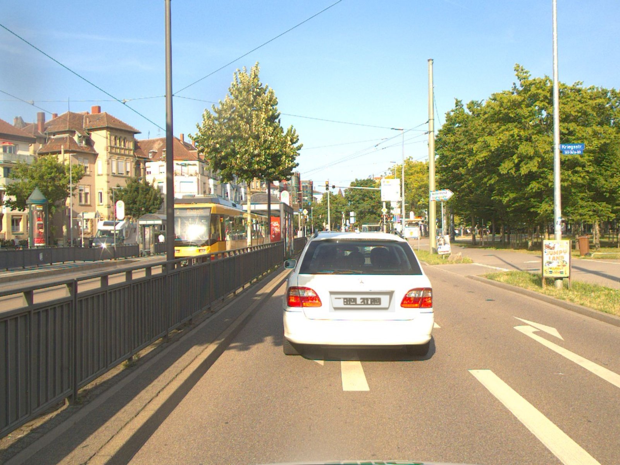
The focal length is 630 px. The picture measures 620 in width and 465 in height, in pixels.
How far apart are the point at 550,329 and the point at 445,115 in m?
43.7

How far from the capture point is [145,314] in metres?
6.89

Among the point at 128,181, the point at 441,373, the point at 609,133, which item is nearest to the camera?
the point at 441,373

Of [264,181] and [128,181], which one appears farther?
[128,181]

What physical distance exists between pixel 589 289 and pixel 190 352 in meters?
10.5

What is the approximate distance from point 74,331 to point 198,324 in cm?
438

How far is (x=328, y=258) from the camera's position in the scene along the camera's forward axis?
21.9 ft

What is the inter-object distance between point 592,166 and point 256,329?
26.9m

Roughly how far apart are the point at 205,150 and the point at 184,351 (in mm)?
12817

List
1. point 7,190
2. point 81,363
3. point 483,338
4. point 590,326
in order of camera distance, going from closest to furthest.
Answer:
point 81,363 → point 483,338 → point 590,326 → point 7,190

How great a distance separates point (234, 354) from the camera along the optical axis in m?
7.75

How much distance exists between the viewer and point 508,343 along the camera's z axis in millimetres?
8439

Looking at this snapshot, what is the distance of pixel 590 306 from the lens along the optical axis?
11.5 meters

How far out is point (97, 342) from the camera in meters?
5.44

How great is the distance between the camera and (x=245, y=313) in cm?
1077

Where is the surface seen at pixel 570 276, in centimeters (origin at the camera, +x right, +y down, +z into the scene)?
(777, 126, 1829)

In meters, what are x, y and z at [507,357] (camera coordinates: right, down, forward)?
(2.42, 1.46, 7.58)

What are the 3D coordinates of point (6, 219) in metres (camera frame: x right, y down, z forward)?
(-34.46, -1.40, 72.85)

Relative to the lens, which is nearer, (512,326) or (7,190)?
(512,326)

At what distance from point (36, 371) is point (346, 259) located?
184 inches

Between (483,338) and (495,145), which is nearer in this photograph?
(483,338)

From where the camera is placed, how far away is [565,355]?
25.1 ft

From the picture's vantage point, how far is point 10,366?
4.00 metres
